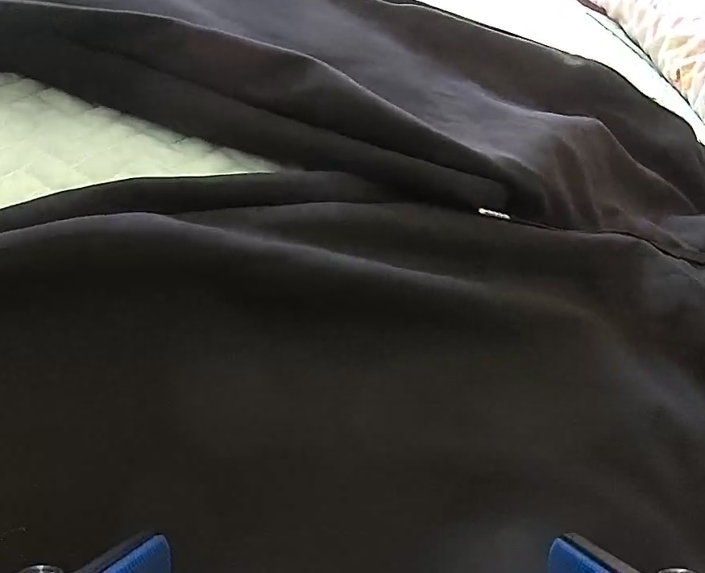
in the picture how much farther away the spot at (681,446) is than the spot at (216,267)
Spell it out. Forty-six millimetres.
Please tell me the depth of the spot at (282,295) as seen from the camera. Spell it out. One hundred ninety-nine millimetres.
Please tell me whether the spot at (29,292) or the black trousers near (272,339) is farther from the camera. The black trousers near (272,339).
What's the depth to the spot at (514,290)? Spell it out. Two hundred fifty-six millimetres.
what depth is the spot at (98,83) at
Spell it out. Two hundred forty-eight millimetres.
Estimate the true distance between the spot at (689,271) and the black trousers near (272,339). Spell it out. Two hundred seventy millimetres.
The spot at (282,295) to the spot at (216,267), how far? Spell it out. Twenty-four millimetres.
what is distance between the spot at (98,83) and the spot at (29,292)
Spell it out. One hundred twenty-nine millimetres.
